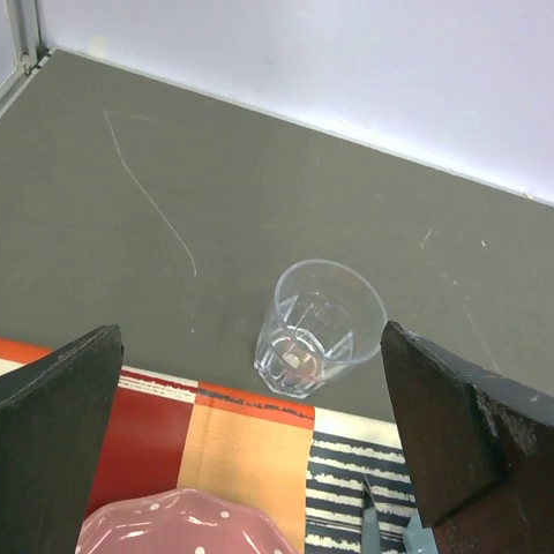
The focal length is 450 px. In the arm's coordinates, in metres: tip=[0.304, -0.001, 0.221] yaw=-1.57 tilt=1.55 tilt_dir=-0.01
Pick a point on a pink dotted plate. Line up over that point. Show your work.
Pink dotted plate: at (180, 519)
Where the gripper would land: (174, 486)
Gap right in the picture ≈ 0.005 m
Gap up in the picture ≈ -0.022 m
Picture right, in the arm's axes = (cos(yaw), sin(yaw)) = (cos(-1.57), sin(-1.57)) = (0.001, -1.000)
Picture up, in the arm's axes = (-sin(yaw), cos(yaw)) = (1.000, 0.001)
Move = gap right × picture right + gap up × picture up = 0.005 × (0.001, -1.000) + (-0.022) × (1.000, 0.001) = (-0.022, -0.005) m
Goal = tip + move = (0.304, -0.001) + (-0.022, -0.005) = (0.282, -0.006) m
Length of the move = √((-0.022)² + (-0.005)²) = 0.023 m
Lined up already (within 0.02 m)? 0.023 ≥ 0.02, so no
